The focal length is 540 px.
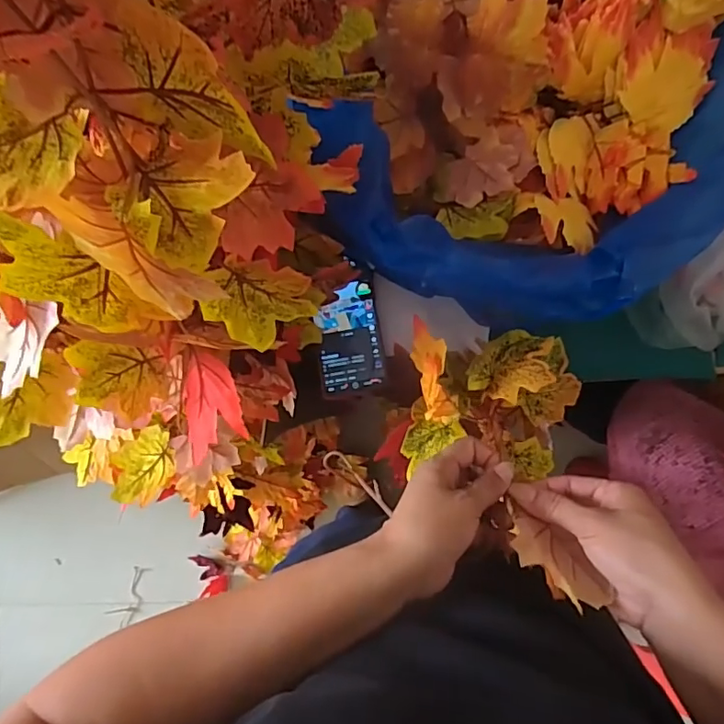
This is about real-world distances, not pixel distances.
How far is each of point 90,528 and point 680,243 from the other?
1534 mm

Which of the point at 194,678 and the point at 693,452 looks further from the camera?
the point at 693,452

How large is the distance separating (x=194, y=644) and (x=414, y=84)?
0.51 meters

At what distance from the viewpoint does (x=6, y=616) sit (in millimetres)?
1436

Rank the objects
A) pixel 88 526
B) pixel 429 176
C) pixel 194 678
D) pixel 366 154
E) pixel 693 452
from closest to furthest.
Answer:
pixel 194 678, pixel 366 154, pixel 429 176, pixel 693 452, pixel 88 526

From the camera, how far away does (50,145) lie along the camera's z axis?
28.0cm

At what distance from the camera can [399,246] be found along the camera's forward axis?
1.436 ft

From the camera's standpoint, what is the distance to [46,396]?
0.44 m

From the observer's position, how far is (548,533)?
389 mm

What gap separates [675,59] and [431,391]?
39.3 cm

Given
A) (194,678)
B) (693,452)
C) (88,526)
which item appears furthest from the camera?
(88,526)

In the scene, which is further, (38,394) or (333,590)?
(38,394)

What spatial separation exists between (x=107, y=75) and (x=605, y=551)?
395mm

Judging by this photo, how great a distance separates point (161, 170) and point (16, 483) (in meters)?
1.50

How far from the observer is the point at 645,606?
1.093 ft

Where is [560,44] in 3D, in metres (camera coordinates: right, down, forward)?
(0.183, -0.293, 0.497)

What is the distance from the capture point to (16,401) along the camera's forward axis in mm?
441

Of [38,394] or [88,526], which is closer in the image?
[38,394]

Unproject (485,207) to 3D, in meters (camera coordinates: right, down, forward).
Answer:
(0.121, -0.152, 0.528)

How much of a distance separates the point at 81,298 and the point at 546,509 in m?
0.32

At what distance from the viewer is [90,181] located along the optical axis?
307mm

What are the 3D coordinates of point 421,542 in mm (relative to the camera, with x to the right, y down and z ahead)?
(38, 116, 346)

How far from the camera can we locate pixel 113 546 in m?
1.47
